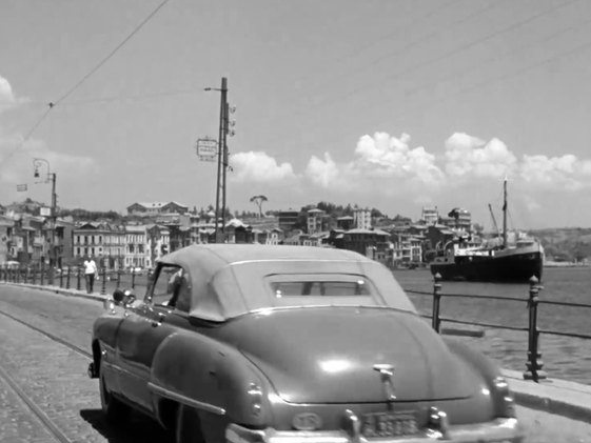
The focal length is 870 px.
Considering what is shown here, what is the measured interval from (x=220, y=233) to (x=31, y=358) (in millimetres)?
22821

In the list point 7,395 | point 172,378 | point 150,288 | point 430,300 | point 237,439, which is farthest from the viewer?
point 430,300

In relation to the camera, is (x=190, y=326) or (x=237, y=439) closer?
(x=237, y=439)

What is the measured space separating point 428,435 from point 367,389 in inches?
17.2

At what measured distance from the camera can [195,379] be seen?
16.7ft

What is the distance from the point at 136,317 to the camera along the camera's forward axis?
6841mm

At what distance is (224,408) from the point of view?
4.72 meters

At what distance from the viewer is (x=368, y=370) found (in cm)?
481

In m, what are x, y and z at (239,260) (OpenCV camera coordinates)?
(-0.37, 0.26, 5.75)

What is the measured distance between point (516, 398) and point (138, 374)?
4.39 metres

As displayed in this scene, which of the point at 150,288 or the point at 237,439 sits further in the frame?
the point at 150,288

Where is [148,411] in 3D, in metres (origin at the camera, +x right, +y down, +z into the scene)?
(-1.04, 1.35, 6.14)

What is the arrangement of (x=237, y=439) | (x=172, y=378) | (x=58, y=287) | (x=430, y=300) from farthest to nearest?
(x=430, y=300) → (x=58, y=287) → (x=172, y=378) → (x=237, y=439)

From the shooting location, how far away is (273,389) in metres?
4.64

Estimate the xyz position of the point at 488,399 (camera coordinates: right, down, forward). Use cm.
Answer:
(114, 106, 514)

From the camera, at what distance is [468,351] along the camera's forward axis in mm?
5528

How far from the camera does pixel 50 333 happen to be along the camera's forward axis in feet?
58.4

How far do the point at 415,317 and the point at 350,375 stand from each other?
107 cm

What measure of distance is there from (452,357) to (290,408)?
1180 millimetres

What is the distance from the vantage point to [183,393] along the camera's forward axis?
5.22m

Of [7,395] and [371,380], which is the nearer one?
[371,380]

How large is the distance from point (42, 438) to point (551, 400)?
4.73 metres

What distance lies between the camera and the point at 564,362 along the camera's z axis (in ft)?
58.5
